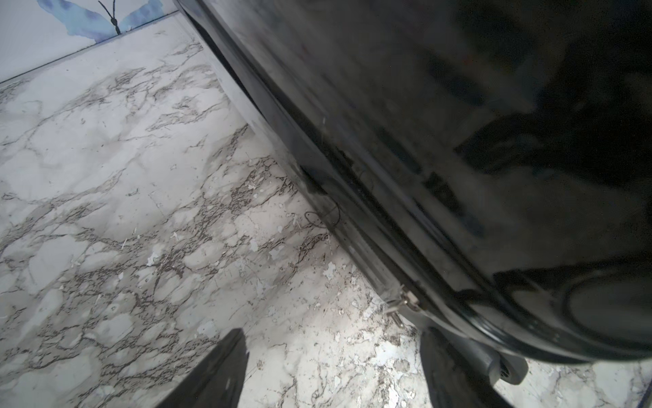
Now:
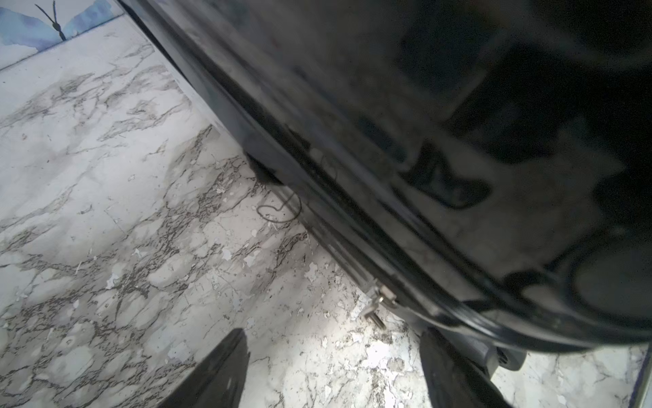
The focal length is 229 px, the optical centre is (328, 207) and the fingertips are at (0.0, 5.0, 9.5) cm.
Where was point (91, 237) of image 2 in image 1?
[136, 218]
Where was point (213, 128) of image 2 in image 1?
[249, 128]
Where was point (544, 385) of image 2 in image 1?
[542, 403]
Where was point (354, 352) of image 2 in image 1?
[363, 349]
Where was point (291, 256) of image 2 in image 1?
[312, 254]
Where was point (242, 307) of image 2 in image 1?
[265, 296]
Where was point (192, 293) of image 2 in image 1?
[221, 277]
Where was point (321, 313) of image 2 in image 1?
[336, 310]
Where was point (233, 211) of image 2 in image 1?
[262, 207]
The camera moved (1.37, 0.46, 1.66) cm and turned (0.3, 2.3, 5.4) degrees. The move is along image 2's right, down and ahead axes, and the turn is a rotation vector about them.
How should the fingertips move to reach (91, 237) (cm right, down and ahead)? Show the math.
Same point in image 1: (136, 218)
Lens distortion: small
Without the rotation = (136, 218) rotated by (-0.3, -2.3, -5.4) degrees = (122, 239)
Shift in x = 122 − 91 = 31 px
Pixels from centre = 122 − 328 = -206 px
Depth = (focal length × move right − pixels from centre × move ahead) ÷ shift = (229 × 1.37 − (-206) × 1.66) ÷ 31 = (313.73 − (-341.96)) ÷ 31 = 655.69 ÷ 31 = 21.2 cm
Right of the camera ≈ -22.1 cm
Down from the camera ≈ 2.6 cm
From the fingertips = (right, down, depth) − fingertips = (-22.1, 2.6, 21.2) − (0.0, 5.0, 9.5) = (-22.1, -2.4, 11.7) cm
Between the fingers? no
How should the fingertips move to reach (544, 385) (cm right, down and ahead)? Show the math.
Same point in image 1: (542, 403)
Lens distortion: small
Without the rotation = (542, 403) rotated by (-0.3, -2.3, -5.4) degrees = (543, 378)
Shift in y = 378 − 385 = -7 px, too small to triangulate
Depth ≈ 19.7 cm
Right of the camera ≈ 18.7 cm
Down from the camera ≈ 14.4 cm
From the fingertips = (right, down, depth) − fingertips = (18.7, 14.4, 19.7) − (0.0, 5.0, 9.5) = (18.7, 9.4, 10.2) cm
Between the fingers? no
